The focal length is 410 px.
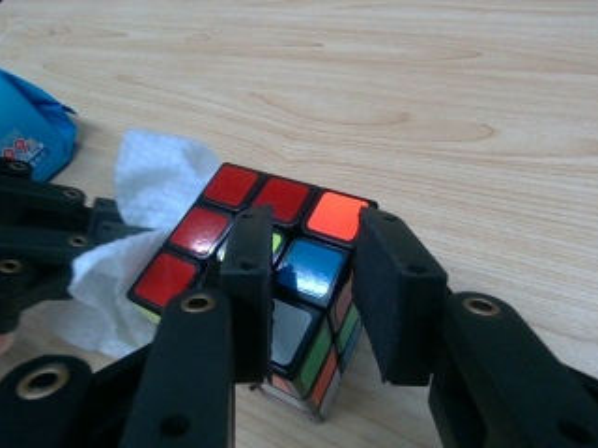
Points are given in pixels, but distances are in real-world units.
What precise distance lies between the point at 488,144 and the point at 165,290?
6.64 inches

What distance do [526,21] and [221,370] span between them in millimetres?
284

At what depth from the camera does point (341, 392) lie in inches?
5.63

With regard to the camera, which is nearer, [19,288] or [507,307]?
[507,307]

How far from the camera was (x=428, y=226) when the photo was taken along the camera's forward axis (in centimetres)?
17.7

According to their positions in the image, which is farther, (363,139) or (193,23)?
(193,23)

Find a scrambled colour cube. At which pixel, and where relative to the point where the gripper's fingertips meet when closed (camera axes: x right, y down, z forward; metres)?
(240, 187), offset (-0.019, -0.017, 0.003)

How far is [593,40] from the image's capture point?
231 mm

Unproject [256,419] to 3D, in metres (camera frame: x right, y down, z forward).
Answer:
(-0.015, 0.069, 0.142)

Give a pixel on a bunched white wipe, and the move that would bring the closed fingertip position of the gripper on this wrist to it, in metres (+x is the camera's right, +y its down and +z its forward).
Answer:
[156,168], offset (-0.050, -0.025, 0.022)

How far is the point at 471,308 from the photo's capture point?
0.233ft

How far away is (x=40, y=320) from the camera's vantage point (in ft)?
0.590

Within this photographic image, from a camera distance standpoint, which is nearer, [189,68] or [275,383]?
[275,383]

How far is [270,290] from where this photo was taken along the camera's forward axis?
0.077 meters

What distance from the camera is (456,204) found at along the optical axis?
182 mm

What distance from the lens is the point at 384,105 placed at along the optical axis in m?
0.228

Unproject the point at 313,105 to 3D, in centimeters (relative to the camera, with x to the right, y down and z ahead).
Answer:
(0.8, -6.9, 23.8)

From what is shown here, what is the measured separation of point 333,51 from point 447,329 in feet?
0.779

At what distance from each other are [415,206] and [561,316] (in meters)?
0.068
